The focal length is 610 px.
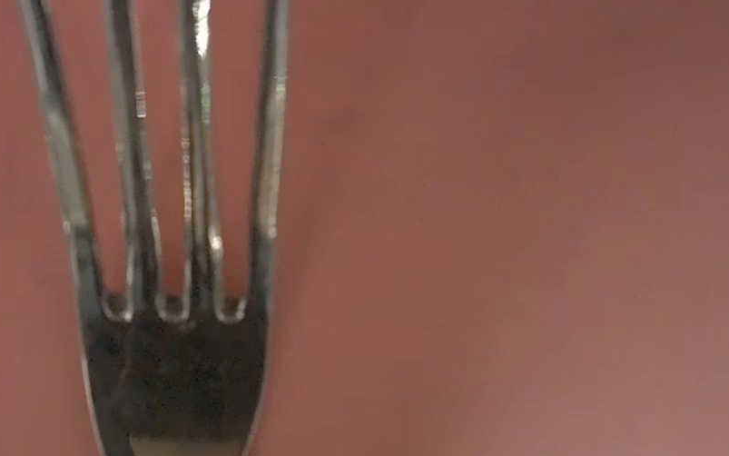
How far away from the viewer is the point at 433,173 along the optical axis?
7.5 cm

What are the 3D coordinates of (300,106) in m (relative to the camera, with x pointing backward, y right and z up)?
(-0.072, -0.008, 0.012)

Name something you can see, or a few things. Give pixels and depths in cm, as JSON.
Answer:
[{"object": "teal-handled fork", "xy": [177, 369], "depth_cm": 7.3}]

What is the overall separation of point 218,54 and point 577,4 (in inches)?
1.39

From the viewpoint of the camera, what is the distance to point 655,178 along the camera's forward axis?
79 millimetres

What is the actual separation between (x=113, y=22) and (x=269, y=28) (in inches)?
0.65

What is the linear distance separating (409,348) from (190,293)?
2.8 cm

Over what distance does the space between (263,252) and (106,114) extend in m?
0.024

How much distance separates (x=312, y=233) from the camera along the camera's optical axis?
0.075m

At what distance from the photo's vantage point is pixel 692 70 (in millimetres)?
78

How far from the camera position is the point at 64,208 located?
69mm

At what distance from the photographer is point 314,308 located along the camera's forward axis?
0.078 metres

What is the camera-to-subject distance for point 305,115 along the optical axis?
0.236 ft

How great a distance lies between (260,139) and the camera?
7.1 cm

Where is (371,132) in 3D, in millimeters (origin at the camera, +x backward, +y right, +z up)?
(-73, 0, 9)
